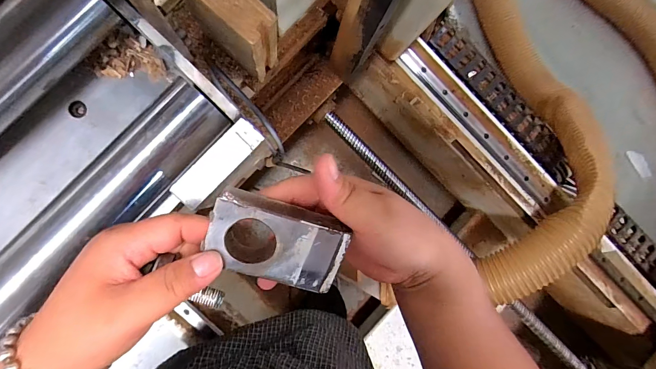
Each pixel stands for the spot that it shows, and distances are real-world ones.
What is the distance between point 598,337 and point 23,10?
1.509 m

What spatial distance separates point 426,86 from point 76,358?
860 millimetres

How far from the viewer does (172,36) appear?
0.434m

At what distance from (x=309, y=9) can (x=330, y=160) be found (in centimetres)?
45.1

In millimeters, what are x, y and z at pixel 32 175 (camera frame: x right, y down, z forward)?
(-333, -10, 374)

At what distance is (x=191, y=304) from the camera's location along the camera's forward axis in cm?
78.1

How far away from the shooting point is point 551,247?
79.0 cm

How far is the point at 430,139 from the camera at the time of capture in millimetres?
959

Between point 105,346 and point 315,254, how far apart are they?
126 mm

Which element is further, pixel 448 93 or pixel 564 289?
pixel 564 289

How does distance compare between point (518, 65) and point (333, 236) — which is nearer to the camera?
point (333, 236)

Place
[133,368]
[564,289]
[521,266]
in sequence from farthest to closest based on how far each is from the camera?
[133,368]
[564,289]
[521,266]

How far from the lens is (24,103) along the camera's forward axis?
34.1 centimetres

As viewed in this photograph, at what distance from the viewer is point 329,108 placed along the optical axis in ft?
2.889

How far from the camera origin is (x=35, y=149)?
376 mm

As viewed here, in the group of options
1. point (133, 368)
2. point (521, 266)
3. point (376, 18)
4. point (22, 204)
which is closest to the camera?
point (22, 204)

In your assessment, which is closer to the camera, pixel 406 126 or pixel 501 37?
pixel 406 126

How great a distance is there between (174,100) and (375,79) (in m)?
0.690

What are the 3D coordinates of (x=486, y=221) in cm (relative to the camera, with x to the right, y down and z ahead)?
(54.0, 12.5, 112.7)

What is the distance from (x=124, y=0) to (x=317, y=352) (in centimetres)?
56.0

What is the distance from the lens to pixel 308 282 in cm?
21.9

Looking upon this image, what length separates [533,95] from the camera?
4.045ft

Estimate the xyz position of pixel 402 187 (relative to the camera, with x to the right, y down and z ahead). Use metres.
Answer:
(0.206, 0.009, 0.912)
